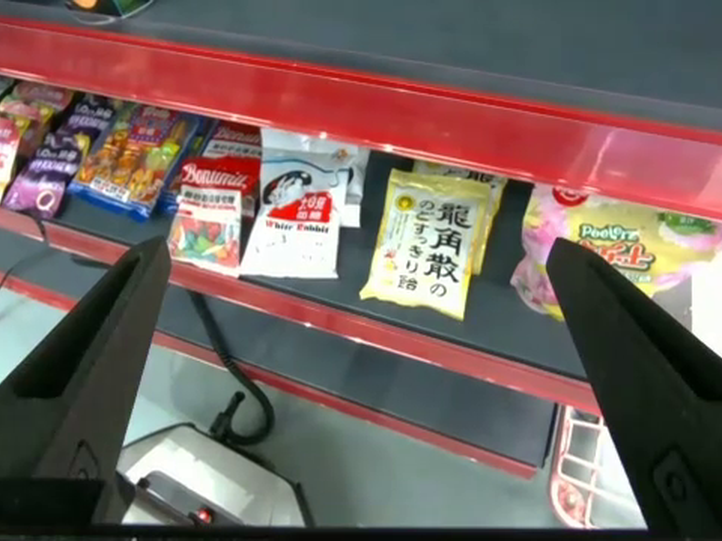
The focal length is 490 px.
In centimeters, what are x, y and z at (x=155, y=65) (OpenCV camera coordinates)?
(-12.5, -12.4, 28.4)

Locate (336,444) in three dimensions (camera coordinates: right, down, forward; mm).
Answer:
(-61, 386, 1087)

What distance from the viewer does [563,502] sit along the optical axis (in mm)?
950

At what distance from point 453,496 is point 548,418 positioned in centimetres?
25.4

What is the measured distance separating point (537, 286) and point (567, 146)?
37.8cm

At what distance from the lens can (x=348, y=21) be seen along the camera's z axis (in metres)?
0.26

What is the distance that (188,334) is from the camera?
1086mm

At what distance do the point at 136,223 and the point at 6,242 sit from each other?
2.575ft

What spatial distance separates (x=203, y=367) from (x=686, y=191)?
3.635 feet

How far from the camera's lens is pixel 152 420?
3.747 ft

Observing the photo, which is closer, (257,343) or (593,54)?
(593,54)

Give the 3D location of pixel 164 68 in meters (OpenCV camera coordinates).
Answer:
(-0.119, -0.122, 0.284)

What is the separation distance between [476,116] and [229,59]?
139 millimetres

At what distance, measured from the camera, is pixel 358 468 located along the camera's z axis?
3.495 feet

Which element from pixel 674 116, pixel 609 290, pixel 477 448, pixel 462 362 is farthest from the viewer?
pixel 477 448

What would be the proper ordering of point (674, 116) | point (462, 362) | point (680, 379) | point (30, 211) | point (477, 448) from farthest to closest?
point (477, 448), point (30, 211), point (462, 362), point (674, 116), point (680, 379)

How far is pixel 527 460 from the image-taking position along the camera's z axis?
95.9cm

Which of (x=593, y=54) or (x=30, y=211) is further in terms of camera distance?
(x=30, y=211)

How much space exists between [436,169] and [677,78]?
0.47 meters

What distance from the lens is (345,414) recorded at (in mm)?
1108

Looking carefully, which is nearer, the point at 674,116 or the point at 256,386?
the point at 674,116

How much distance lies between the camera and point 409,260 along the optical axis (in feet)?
2.11

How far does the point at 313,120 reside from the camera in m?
0.28
